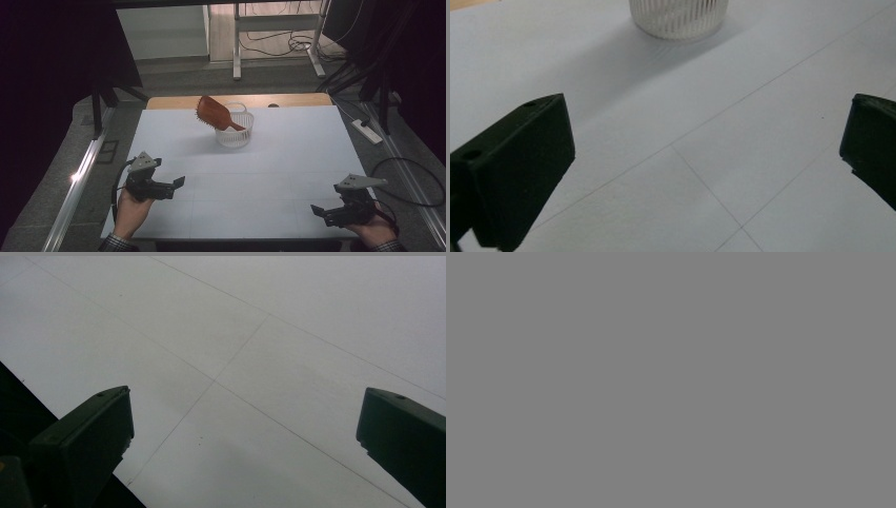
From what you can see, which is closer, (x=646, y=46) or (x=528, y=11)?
(x=646, y=46)

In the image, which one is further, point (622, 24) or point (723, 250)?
point (622, 24)

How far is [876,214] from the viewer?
21.7cm

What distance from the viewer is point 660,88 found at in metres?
0.286

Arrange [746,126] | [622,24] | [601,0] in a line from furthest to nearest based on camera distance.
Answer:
[601,0]
[622,24]
[746,126]

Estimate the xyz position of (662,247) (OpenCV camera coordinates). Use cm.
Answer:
(-0.7, 8.9, 19.8)

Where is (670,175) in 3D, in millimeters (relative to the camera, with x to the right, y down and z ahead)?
(-2, 42, 232)

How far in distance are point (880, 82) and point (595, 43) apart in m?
0.342

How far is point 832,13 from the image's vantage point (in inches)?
15.22

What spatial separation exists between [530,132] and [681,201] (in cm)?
16.6

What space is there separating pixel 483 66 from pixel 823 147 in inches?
13.85

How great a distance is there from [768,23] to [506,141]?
0.374 meters

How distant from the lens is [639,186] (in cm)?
22.5

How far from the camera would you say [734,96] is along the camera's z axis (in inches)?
11.23

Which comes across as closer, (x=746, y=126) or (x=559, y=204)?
(x=559, y=204)

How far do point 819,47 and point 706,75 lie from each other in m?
0.162

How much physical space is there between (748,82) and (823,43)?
0.443 ft

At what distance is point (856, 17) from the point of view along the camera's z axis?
0.385 meters

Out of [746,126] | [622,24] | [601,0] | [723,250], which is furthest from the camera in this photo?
[601,0]

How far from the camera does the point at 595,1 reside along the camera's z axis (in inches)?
14.55

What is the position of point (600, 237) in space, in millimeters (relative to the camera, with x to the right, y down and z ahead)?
(-53, 82, 201)

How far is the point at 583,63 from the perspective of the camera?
303mm

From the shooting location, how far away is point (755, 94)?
0.289 meters
